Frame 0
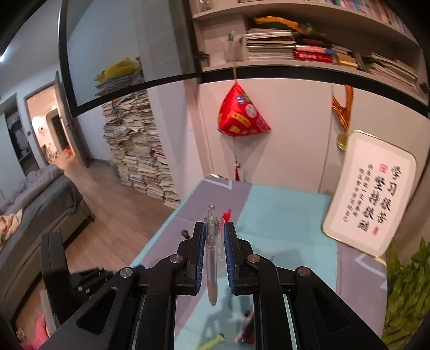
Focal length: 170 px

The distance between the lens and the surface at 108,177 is 1934 millimeters.
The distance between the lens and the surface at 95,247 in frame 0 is 996 millimeters.
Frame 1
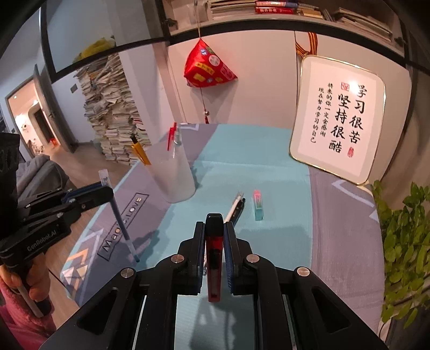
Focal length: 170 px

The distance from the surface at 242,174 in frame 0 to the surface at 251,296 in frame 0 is 591 millimeters.
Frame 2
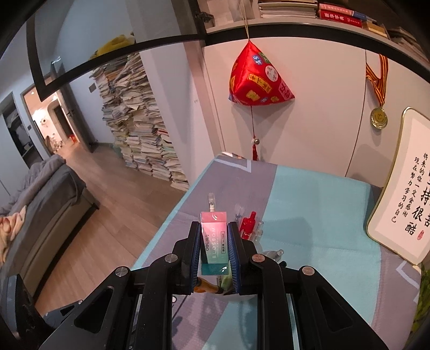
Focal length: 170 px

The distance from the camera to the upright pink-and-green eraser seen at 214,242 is 111 millimeters.
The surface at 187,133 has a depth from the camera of 681 millimeters.
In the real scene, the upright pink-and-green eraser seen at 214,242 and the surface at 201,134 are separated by 588 millimeters, point to point.
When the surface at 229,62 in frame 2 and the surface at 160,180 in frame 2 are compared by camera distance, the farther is the surface at 160,180 in frame 2.
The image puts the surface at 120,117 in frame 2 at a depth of 1023 millimeters.
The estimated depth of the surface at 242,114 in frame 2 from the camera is 562 millimeters.
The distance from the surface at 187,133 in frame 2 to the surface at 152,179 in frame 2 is 806 millimeters.
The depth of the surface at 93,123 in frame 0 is 1961 millimeters.
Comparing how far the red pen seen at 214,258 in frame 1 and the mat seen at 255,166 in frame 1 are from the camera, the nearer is the red pen.
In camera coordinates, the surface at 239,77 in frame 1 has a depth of 545 millimeters.
